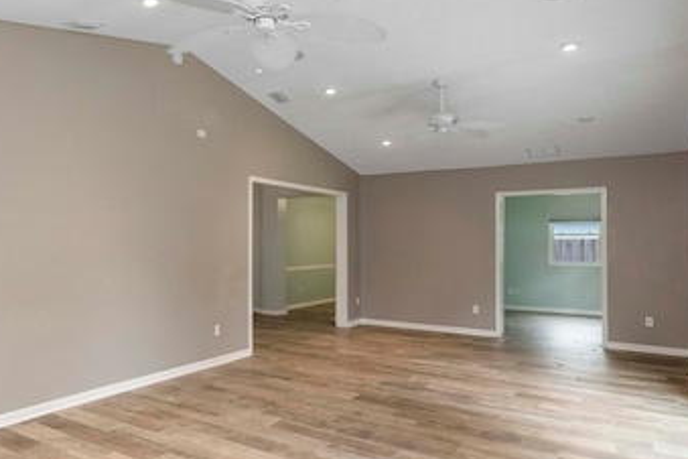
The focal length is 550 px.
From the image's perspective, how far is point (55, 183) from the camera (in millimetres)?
4088

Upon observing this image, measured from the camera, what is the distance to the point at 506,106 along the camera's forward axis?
656 cm

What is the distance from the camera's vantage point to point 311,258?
11.3m

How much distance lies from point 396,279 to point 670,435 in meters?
4.96

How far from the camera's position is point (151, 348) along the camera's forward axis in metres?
4.98

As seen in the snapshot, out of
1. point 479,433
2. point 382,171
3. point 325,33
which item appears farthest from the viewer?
point 382,171

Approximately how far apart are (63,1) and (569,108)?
521 centimetres

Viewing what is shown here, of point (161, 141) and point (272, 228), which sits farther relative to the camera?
point (272, 228)

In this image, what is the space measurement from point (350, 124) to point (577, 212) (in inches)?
233

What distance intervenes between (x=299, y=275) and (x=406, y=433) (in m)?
6.94

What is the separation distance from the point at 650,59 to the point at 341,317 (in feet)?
16.6

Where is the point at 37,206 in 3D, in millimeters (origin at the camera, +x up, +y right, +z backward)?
(190, -2410, -3934)

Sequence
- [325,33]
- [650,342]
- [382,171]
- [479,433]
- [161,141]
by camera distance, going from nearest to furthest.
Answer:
[325,33]
[479,433]
[161,141]
[650,342]
[382,171]

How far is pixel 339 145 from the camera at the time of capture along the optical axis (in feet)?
26.2

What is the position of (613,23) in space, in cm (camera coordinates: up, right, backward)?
(158, 200, -491)

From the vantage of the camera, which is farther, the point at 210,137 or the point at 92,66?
the point at 210,137

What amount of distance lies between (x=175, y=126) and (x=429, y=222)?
15.5 feet

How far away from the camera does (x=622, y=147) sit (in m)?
7.64

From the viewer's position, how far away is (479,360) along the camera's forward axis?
6.70 meters

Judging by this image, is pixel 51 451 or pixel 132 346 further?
pixel 132 346

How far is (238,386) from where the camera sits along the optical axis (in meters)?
5.03

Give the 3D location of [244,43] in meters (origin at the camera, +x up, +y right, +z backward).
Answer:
(1.72, -0.97, -5.13)

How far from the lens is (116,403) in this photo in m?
4.32
